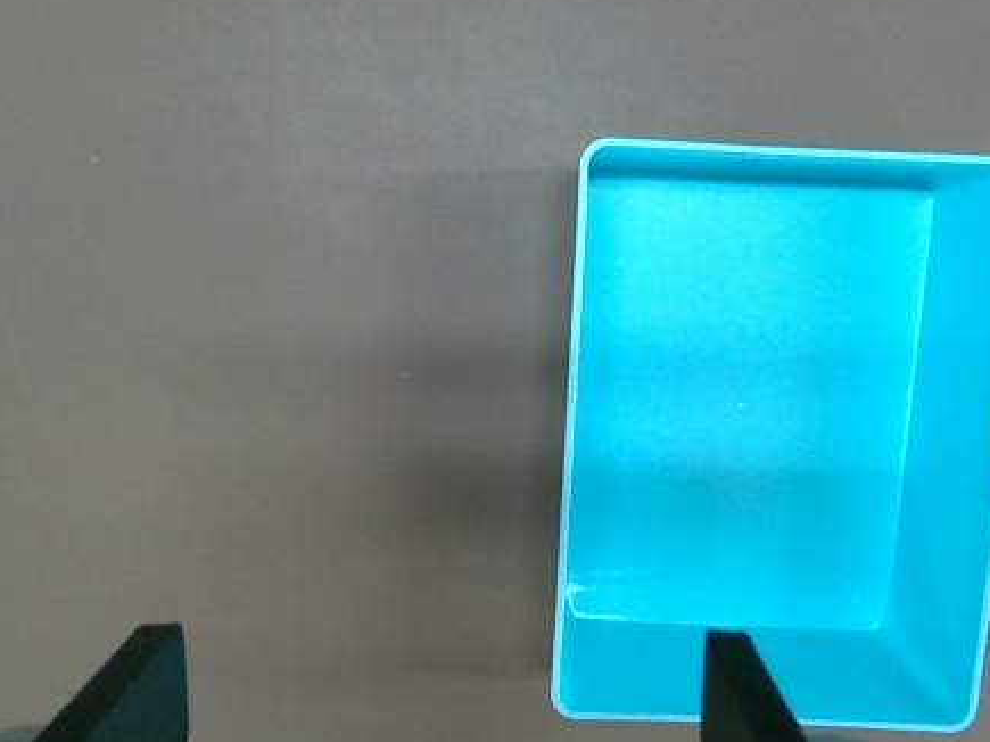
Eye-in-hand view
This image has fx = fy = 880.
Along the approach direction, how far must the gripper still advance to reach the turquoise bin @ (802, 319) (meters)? 0.394m
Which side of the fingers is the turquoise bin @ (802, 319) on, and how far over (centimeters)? right 19.8cm
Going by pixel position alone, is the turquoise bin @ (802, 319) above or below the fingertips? above
